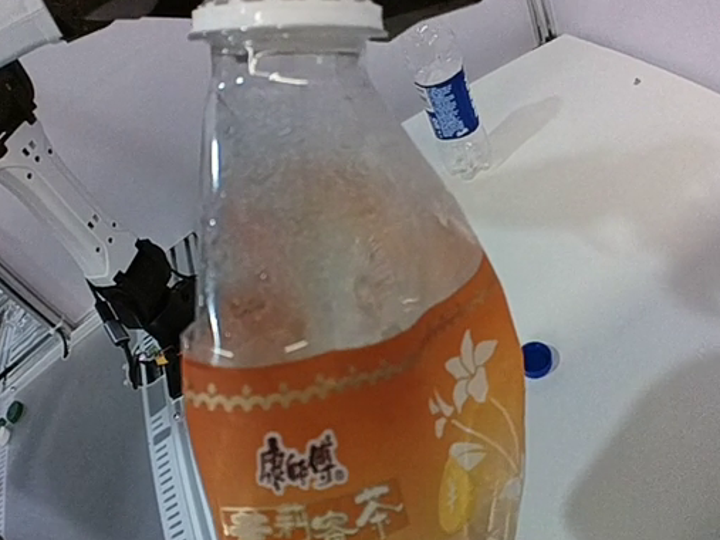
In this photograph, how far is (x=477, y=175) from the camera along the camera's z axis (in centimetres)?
58.2

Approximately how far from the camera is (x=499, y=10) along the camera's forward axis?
0.755 meters

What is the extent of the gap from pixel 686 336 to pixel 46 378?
2.988 ft

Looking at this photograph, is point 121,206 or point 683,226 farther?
point 121,206

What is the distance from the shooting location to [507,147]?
596 mm

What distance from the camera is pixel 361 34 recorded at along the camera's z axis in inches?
2.69

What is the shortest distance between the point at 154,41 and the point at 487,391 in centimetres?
69.6

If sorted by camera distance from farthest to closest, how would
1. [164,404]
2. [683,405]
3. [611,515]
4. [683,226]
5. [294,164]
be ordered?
1. [164,404]
2. [683,226]
3. [683,405]
4. [611,515]
5. [294,164]

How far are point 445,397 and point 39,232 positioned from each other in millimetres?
795

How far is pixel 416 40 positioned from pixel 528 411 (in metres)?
0.373

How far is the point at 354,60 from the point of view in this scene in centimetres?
7.0

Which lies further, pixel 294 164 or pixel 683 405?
pixel 683 405

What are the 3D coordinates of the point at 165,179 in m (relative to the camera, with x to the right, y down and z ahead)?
(-0.305, -0.141, 0.711)

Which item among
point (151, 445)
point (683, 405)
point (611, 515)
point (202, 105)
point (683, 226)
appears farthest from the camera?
point (202, 105)

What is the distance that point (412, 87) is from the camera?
2.529 feet

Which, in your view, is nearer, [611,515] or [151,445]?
[611,515]

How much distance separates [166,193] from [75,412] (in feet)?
1.199

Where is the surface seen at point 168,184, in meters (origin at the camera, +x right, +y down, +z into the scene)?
(-0.303, -0.135, 0.717)

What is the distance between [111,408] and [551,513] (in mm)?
556

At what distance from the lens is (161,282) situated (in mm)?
536

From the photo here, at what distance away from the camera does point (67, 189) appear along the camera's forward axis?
0.421 m

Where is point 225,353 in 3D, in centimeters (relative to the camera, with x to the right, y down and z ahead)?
(-1.5, 0.9, 5.3)

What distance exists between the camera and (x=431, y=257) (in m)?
0.064
